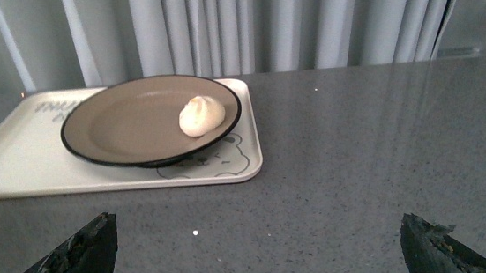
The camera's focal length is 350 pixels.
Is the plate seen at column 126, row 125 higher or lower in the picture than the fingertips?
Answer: higher
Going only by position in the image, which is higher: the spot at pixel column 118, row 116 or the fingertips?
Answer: the spot at pixel column 118, row 116
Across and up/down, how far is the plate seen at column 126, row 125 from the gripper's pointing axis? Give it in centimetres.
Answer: left by 14.5 and down by 15.7
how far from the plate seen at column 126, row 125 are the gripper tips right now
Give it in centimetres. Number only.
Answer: 43.0
